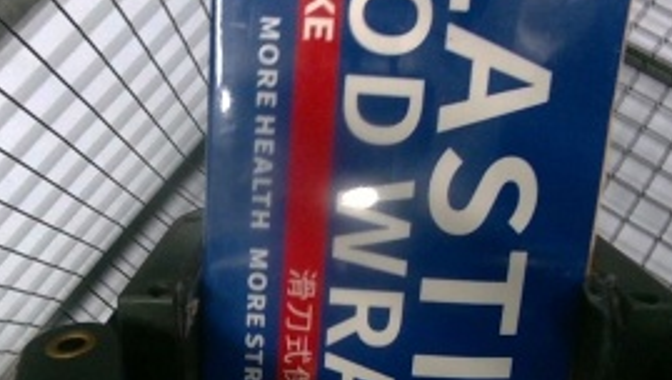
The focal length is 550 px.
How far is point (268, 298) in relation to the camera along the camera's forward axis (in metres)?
0.062

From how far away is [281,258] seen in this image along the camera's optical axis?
2.40 inches

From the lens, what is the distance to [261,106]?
2.34 inches

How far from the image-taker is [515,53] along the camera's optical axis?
6.2cm

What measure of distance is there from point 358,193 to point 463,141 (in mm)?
13

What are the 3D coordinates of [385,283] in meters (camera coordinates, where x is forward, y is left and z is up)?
(0.062, -0.006, -0.011)

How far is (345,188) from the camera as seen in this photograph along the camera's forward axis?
0.061m

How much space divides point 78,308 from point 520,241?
0.642 ft

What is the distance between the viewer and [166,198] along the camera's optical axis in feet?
0.725

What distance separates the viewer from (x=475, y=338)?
0.064 meters

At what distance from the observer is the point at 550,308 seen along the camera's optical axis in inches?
2.55

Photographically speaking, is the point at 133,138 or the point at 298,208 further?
the point at 133,138

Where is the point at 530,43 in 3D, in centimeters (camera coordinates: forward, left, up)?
(6.2, -2.2, 1.6)

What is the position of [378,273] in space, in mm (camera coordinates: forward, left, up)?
(62, -5, -10)

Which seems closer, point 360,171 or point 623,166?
point 360,171

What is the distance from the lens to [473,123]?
62mm

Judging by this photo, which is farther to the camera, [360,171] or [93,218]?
[93,218]

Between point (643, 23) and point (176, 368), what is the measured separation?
24.1 cm

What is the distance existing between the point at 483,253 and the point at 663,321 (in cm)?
2.1

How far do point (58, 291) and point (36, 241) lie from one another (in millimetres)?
30

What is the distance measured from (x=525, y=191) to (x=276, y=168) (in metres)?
0.029
